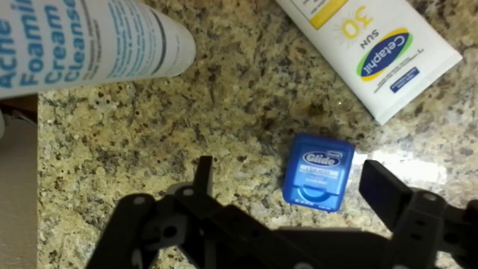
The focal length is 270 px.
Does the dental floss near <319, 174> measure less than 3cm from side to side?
no

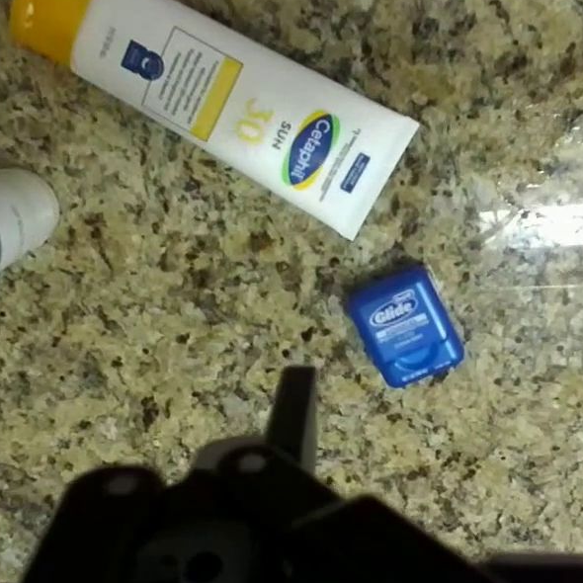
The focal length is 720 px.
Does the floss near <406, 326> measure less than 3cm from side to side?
no

